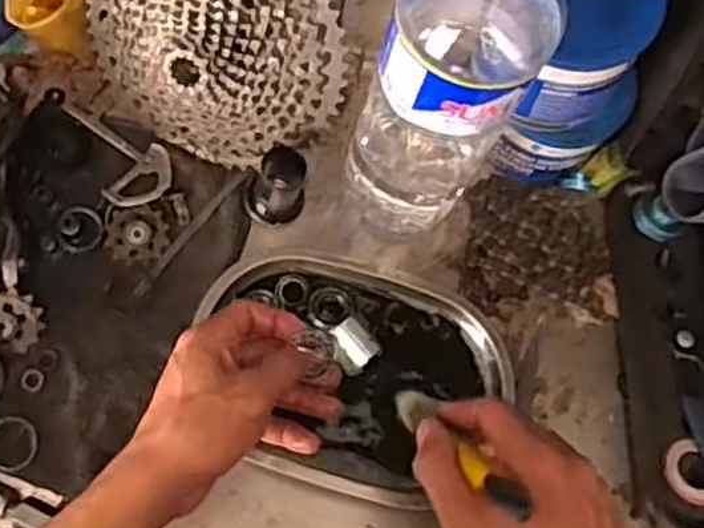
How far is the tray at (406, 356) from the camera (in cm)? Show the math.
Opposite edges: (200, 301), (513, 401)
Real size ≈ 23.0 cm
Size in the image = √((513 − 200)² + (401 − 301)²) = 329 px
Focal length ≈ 850 px
Depth = focal length × real size / size in the image = 850 × 23.0 / 329 = 59.4 cm
